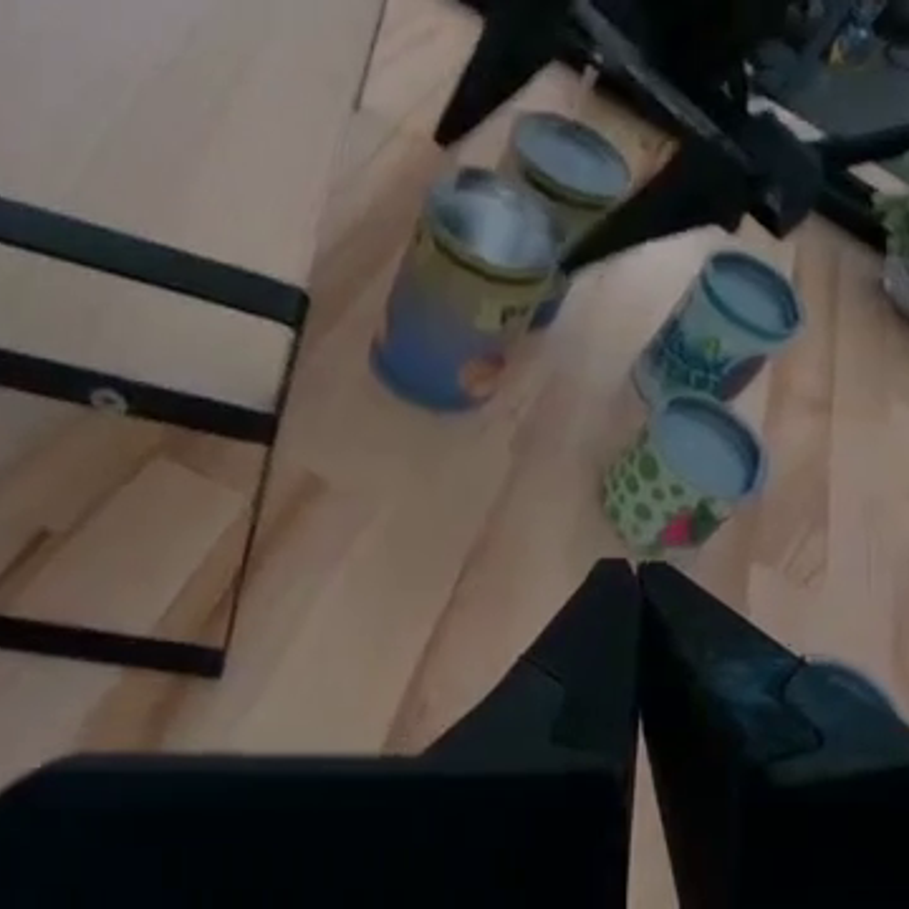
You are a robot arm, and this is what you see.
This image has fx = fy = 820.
<question>If the camera pans left, does the silvery-topped can located at (730, 324) leave the frame later or earlier than whatever is at the centre right now?
(A) later
(B) earlier</question>
<answer>(B)</answer>
<question>Suppose the silver-topped cylindrical can located at (483, 251) and the silvery-topped can located at (730, 324) switched positions. On which side of the silvery-topped can located at (730, 324) would the silver-topped cylindrical can located at (483, 251) then be, left or right?
(A) left
(B) right</question>
<answer>(B)</answer>
